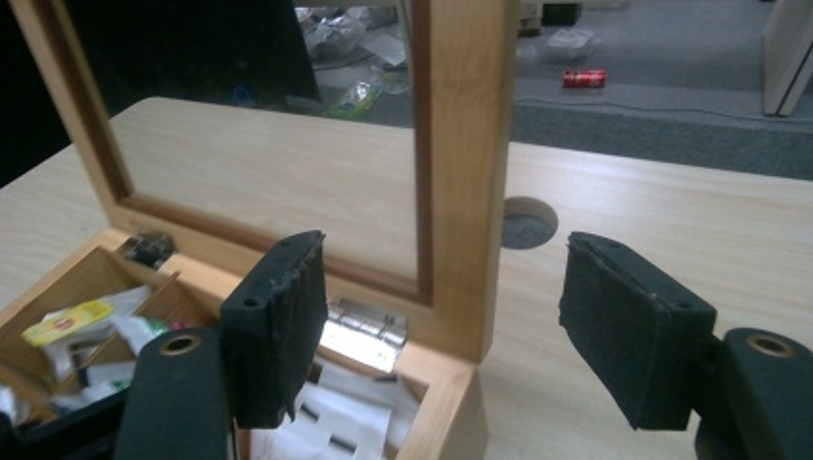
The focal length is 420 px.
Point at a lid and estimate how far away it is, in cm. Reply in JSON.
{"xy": [424, 186], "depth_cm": 12.1}
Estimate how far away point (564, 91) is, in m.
1.490
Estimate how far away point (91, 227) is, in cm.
37.1
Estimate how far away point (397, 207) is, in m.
0.145
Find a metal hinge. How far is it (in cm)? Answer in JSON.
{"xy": [365, 330], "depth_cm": 15.8}
